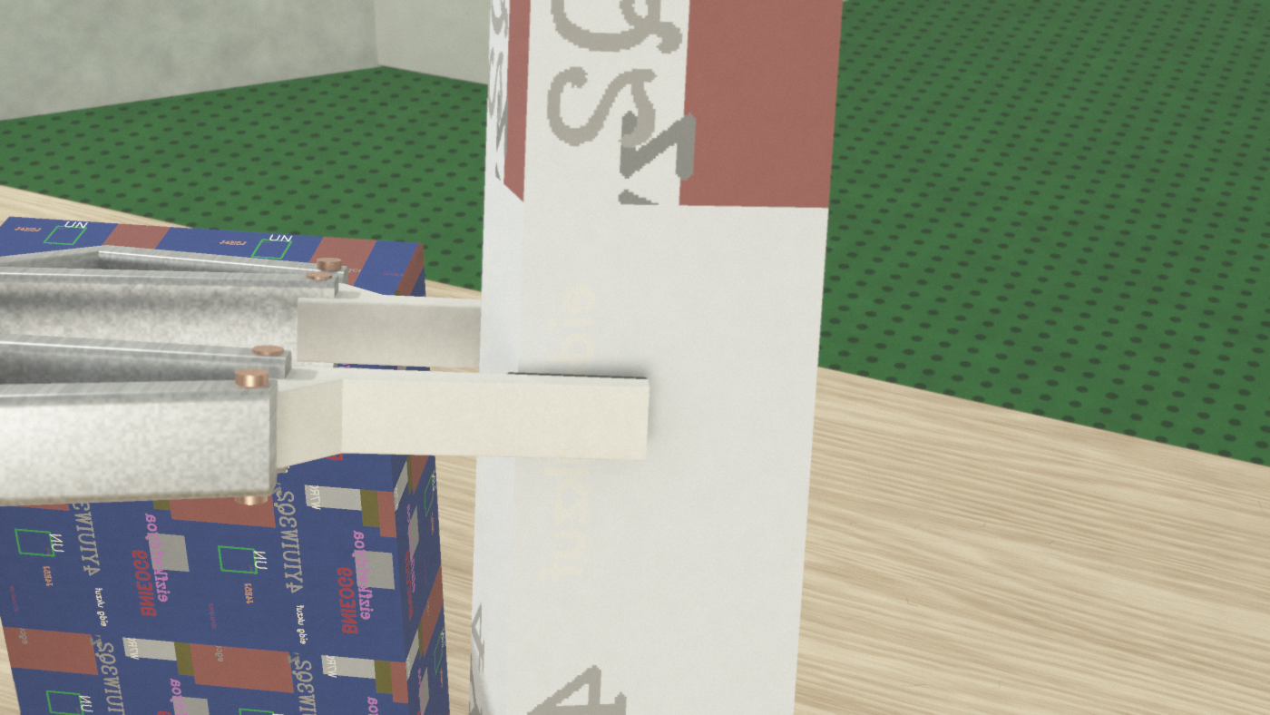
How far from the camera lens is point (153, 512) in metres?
0.466

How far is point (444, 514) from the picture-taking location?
0.690m

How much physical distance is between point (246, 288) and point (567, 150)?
7.9 cm

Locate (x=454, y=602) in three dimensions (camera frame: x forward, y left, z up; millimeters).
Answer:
(647, 59, -80)

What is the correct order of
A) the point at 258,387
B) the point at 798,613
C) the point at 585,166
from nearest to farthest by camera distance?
the point at 258,387
the point at 585,166
the point at 798,613

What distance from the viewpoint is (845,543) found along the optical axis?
0.676m

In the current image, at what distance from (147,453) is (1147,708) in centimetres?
41.9

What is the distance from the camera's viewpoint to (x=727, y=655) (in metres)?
0.308

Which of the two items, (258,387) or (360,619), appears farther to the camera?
(360,619)

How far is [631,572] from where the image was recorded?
0.302 metres

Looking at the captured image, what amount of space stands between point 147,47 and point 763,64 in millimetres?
2821

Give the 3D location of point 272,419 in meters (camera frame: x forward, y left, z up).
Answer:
(0.269, 0.049, -0.008)

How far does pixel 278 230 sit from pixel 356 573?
2225 millimetres

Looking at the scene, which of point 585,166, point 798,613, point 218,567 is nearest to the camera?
point 585,166

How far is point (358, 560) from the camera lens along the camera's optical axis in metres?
0.466

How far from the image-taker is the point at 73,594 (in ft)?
1.584

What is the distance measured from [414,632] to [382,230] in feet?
7.179

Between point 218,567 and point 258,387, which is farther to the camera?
point 218,567

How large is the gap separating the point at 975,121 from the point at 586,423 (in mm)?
2746

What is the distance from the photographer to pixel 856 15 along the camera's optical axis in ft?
10.914

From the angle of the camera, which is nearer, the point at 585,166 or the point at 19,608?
the point at 585,166

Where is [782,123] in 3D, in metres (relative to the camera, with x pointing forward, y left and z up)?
(0.291, -0.022, 0.035)

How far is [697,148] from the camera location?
0.289 meters
